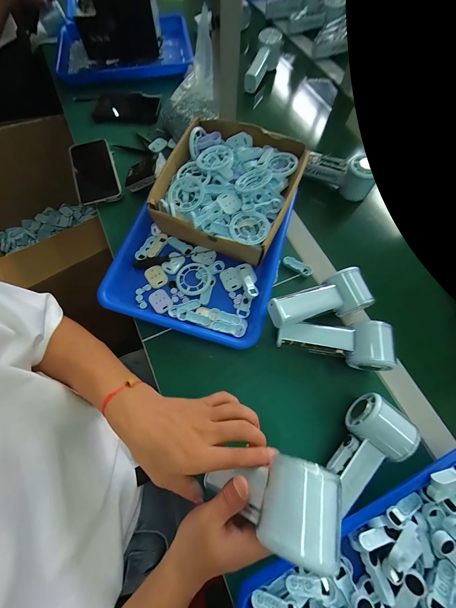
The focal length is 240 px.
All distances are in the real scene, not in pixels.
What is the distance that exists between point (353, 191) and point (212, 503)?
0.52 m

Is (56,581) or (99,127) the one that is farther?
(99,127)

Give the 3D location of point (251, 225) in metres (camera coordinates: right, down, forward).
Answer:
(0.036, -0.120, 0.374)

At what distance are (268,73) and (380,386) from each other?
740mm

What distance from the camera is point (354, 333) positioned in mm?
340

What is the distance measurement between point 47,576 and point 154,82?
2.784ft

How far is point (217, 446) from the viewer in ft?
0.76

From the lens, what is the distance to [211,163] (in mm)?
384

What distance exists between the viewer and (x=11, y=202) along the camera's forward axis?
0.74 meters

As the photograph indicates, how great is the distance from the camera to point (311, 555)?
0.16 metres

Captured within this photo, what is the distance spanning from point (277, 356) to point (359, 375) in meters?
0.12

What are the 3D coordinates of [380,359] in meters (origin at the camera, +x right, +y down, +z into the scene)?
(0.192, 0.070, 0.309)

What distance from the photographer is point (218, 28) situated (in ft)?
1.31

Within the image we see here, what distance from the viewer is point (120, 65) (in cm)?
57.2

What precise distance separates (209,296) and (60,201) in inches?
29.05

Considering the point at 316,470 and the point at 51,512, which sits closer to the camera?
the point at 316,470

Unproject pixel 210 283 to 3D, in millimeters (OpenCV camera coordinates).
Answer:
(-28, -33, 393)

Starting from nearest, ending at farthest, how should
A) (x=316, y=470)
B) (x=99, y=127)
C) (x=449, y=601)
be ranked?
(x=316, y=470) < (x=449, y=601) < (x=99, y=127)

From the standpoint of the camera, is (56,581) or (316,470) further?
(56,581)

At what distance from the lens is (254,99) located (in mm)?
598

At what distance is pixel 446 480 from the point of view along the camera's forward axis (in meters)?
0.27

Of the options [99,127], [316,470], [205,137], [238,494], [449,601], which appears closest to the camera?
[316,470]

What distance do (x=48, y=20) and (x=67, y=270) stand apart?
0.63m
